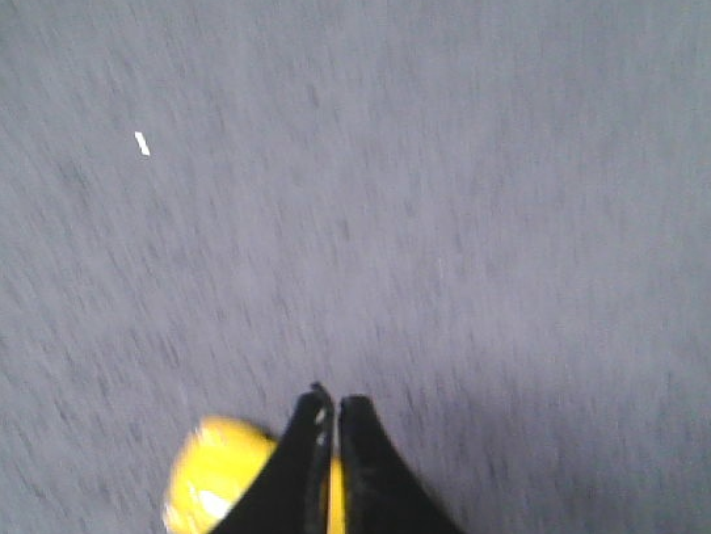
> How far back from the lens is point [550, 415]? [centimetres]
30.9cm
> Distance of the blurred beetle at [215, 475] from the lens? [centimetres]
24.9cm
> Which is at a greater distance from the camera, point [406, 108] or point [677, 448]?
point [406, 108]
> Which is the more faraway one, point [499, 11] or point [238, 413]?
point [499, 11]
> Tell me whether point [459, 125] is closer to the camera than point [201, 451]. Answer yes or no.
no
